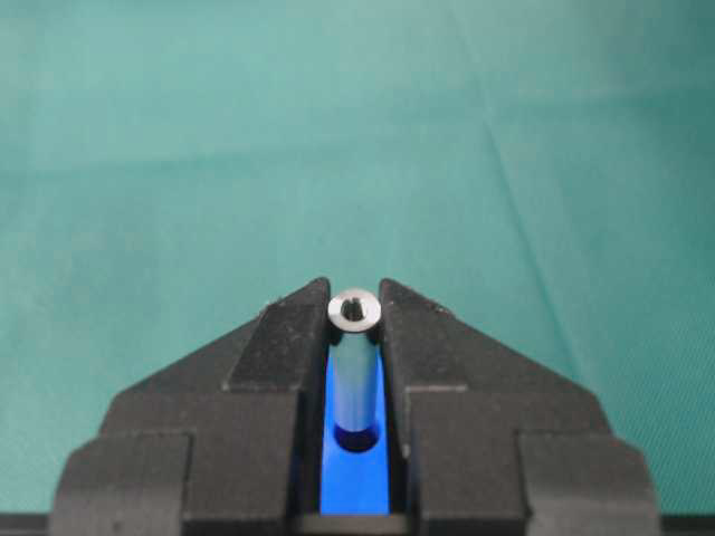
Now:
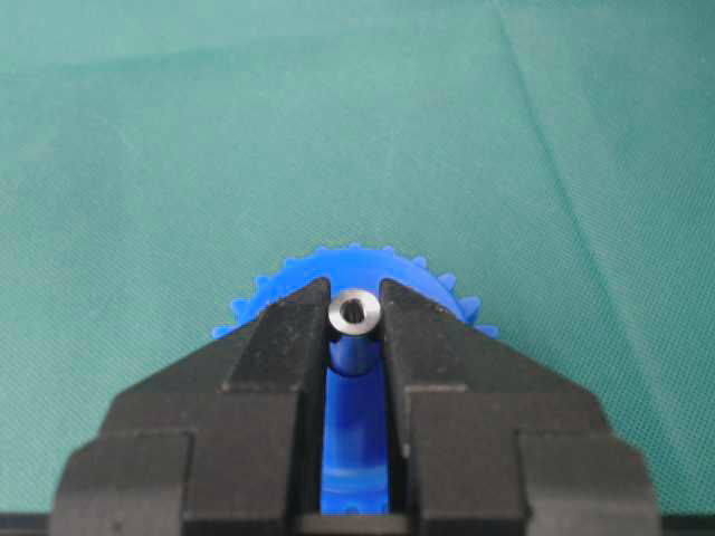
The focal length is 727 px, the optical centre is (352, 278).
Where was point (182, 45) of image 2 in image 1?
[212, 148]
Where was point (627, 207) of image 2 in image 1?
[598, 302]
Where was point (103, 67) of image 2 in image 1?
[143, 167]
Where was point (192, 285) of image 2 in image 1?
hidden
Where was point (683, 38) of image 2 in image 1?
[649, 152]
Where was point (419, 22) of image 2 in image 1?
[419, 133]
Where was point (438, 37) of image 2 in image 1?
[436, 146]
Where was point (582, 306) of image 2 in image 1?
hidden
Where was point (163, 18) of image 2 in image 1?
[196, 124]
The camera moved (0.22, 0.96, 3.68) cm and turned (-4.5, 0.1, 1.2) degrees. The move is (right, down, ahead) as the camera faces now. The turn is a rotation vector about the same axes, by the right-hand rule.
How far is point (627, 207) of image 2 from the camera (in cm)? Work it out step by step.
In image 1: (598, 302)
Lens distortion: small
Without the rotation = (598, 302) rotated by (4.5, -0.1, -1.2) degrees = (597, 240)
Shift in y = 240 - 207 = 33 px
Pixels from centre = 240 - 278 = -38 px
Depth = (focal length × move down - pixels from centre × move ahead) / shift = (727 × 0.96 - (-38) × 3.68) / 33 = (697.92 - (-139.84)) / 33 = 837.76 / 33 = 25.4 cm
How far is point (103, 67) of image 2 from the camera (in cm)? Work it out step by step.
In image 1: (143, 167)
Lens distortion: small
Without the rotation = (143, 167) rotated by (4.5, -0.1, -1.2) degrees = (136, 112)
Shift in y = 112 - 67 = 45 px
Pixels from centre = 112 - 278 = -166 px
Depth = (focal length × move down - pixels from centre × move ahead) / shift = (727 × 0.96 - (-166) × 3.68) / 45 = (697.92 - (-610.88)) / 45 = 1308.8 / 45 = 29.1 cm
